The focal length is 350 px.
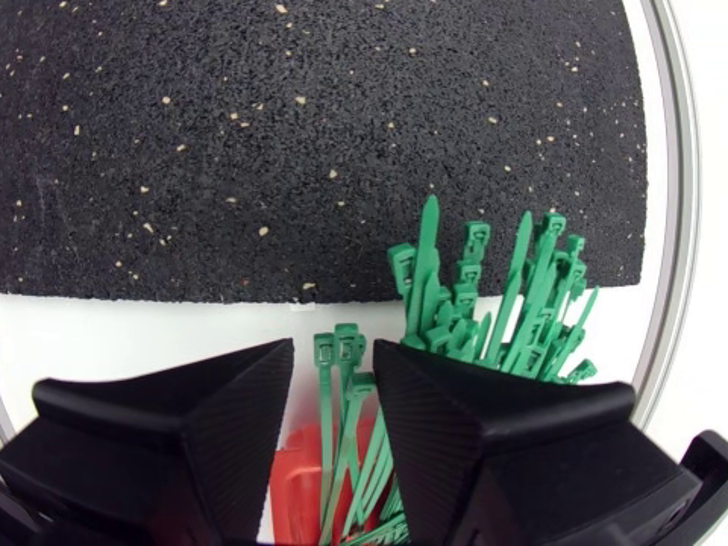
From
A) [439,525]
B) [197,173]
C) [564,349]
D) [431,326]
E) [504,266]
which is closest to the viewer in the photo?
[439,525]

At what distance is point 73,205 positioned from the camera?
142 millimetres

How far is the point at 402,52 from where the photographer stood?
16.7 centimetres

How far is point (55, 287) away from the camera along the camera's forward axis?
0.148 m

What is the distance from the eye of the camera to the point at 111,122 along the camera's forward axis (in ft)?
0.452

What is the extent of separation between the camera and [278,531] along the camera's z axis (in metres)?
0.121

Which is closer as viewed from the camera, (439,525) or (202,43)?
(439,525)

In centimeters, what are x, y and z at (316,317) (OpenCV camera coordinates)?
(-2.8, 2.7, 20.2)

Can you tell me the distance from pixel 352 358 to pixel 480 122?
0.158 metres

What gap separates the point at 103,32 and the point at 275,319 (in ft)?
0.687

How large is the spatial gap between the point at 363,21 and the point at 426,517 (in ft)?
0.714

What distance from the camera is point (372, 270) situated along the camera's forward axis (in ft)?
0.627

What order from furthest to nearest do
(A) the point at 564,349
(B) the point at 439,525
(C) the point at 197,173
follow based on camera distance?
1. (C) the point at 197,173
2. (A) the point at 564,349
3. (B) the point at 439,525

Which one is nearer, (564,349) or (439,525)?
(439,525)

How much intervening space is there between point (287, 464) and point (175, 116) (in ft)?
0.612

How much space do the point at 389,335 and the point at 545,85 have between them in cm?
20.4

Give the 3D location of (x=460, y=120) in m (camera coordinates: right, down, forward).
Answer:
(0.058, -0.088, 0.183)

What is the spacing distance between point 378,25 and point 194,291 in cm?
18.3

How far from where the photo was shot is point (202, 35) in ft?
0.456

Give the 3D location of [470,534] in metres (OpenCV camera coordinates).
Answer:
(0.018, 0.041, 0.041)

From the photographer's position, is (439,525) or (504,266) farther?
(504,266)

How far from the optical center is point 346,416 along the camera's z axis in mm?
120

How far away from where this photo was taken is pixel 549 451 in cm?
3.9
